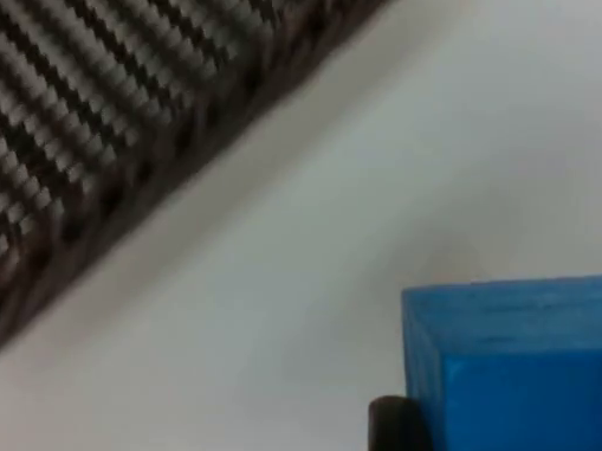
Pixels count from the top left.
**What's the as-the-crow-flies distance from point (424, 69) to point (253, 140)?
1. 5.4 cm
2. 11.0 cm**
2

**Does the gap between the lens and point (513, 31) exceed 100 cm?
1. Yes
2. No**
2

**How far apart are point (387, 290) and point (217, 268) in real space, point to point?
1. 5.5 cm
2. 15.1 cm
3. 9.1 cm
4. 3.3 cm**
3

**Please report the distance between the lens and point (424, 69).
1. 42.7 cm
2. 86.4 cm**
1

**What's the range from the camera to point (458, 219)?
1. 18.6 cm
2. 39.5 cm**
2

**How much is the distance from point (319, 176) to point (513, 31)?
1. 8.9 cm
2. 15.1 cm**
2

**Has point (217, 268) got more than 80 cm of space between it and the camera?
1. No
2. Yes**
1

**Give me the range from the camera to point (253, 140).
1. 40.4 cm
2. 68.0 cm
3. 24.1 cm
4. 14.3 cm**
1

